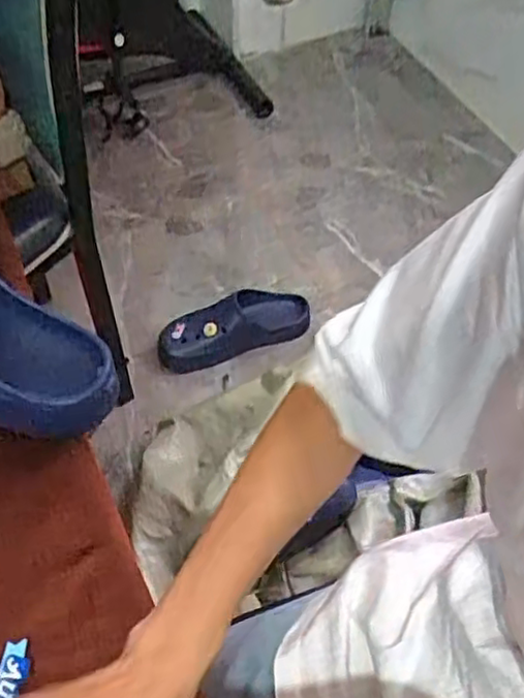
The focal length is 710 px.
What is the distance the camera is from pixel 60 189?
101.4 cm

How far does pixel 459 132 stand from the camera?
188.1 centimetres

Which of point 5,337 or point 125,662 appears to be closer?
point 125,662

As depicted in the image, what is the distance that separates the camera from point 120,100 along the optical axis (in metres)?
1.916

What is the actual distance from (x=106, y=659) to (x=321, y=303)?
1.213 m

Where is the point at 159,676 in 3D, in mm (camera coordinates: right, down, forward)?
(-58, 187, 376)

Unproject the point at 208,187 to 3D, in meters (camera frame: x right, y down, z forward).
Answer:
(-0.135, -0.376, 1.830)

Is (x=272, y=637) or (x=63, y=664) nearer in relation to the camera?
(x=63, y=664)

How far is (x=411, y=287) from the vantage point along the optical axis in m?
0.391

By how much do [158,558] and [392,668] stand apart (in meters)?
0.673

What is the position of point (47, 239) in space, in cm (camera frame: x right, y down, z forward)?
(-30.0, -14.7, 102.0)

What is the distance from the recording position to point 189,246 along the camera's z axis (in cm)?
169.7

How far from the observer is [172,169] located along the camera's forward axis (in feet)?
6.116

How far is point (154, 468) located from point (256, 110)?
1190mm

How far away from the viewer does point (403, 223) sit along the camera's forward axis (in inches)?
69.01

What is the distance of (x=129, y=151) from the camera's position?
1.866 metres

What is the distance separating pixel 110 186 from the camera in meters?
1.752

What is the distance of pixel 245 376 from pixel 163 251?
39.6 centimetres

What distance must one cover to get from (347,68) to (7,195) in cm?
144.0

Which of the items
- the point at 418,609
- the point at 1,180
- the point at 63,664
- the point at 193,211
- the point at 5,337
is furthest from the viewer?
the point at 193,211

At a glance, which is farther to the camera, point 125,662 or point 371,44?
point 371,44

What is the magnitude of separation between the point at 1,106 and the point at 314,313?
2.501 feet

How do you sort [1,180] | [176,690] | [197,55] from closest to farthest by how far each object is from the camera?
1. [176,690]
2. [1,180]
3. [197,55]
